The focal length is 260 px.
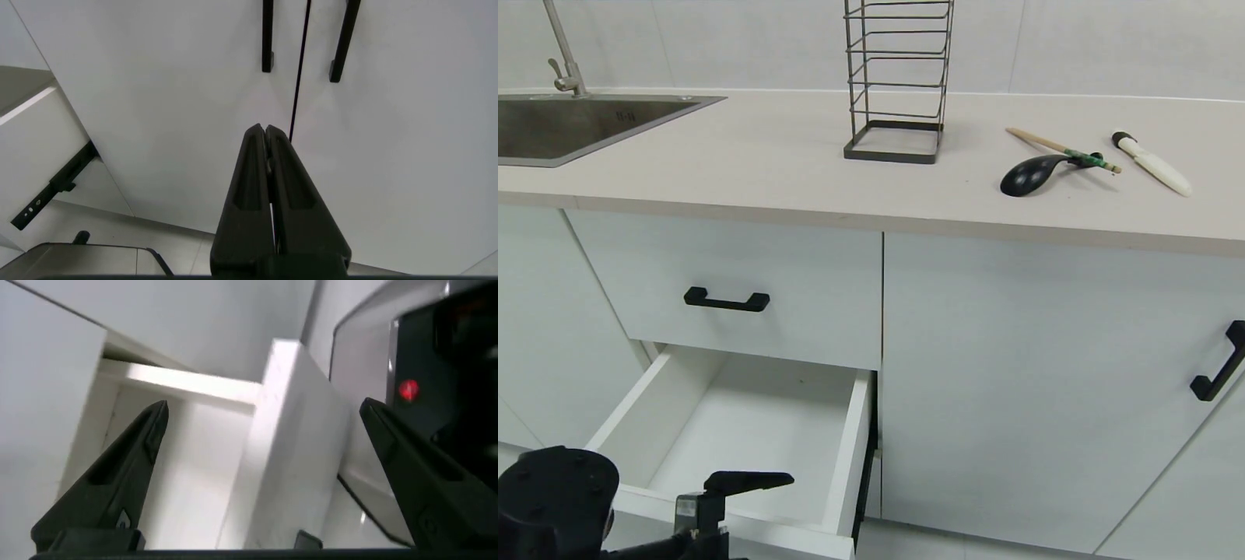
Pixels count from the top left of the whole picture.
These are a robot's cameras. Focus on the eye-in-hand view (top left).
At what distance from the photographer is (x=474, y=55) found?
0.249 metres

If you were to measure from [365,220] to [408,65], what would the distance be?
0.300 metres

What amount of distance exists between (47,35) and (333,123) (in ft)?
1.350

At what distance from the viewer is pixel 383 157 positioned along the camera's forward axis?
0.357m

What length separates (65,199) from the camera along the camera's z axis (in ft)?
2.291

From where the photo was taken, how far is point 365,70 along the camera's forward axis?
28.2 centimetres

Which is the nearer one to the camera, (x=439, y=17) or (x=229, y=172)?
(x=439, y=17)

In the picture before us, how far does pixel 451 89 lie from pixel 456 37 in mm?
58

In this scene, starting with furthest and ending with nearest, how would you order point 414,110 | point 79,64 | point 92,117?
point 92,117
point 79,64
point 414,110

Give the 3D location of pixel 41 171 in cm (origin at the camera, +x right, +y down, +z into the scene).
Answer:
(-35.2, 5.2, 42.1)

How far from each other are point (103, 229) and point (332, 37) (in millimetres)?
802

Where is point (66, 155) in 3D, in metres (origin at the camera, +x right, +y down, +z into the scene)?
(-0.340, 0.026, 0.464)

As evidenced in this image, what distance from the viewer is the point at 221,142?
0.407 meters

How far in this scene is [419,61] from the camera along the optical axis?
263mm

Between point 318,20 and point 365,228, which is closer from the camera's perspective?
point 318,20

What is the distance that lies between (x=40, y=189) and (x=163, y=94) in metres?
0.280

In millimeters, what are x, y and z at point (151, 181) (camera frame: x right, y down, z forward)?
(-208, 86, 533)

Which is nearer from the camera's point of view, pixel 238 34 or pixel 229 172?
pixel 238 34

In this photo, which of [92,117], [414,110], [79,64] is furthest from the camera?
[92,117]

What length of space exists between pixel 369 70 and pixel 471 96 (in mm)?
114

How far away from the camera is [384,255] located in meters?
0.523

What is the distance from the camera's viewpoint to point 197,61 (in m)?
0.319

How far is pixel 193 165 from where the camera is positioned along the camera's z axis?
463 mm
